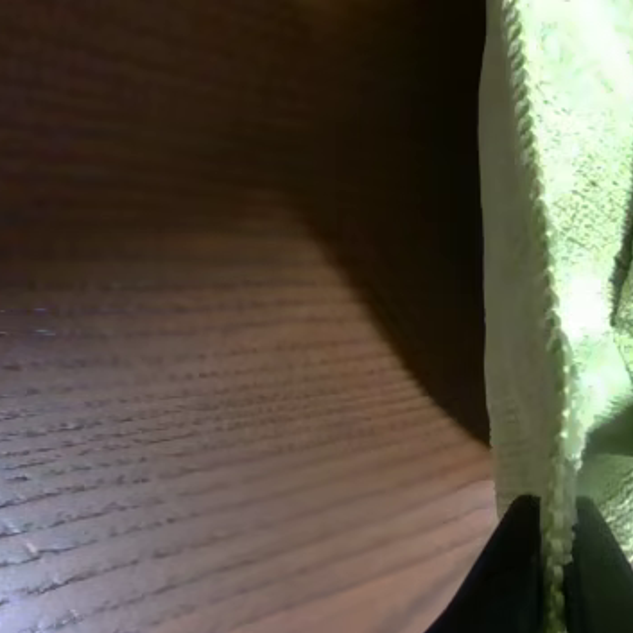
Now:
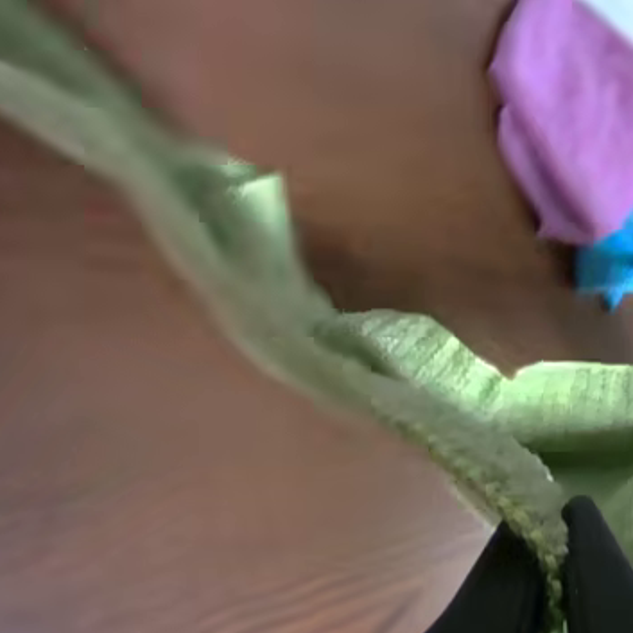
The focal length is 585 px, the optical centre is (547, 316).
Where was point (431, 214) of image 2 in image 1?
out of view
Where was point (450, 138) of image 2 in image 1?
out of view
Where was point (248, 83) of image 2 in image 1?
out of view
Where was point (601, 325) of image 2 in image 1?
out of view
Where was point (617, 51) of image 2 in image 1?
out of view
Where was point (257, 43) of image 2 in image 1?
out of view
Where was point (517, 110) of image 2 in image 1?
out of view
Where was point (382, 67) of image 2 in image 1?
out of view
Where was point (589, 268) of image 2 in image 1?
out of view
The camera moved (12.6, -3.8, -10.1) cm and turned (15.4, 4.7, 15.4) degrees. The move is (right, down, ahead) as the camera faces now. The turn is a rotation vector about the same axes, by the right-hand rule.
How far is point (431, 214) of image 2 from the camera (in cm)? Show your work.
Match in image 1: out of view, so can't triangulate
Depth ≈ 41.2 cm
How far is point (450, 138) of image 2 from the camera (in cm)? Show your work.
Match in image 1: out of view, so can't triangulate
Depth ≈ 44.1 cm
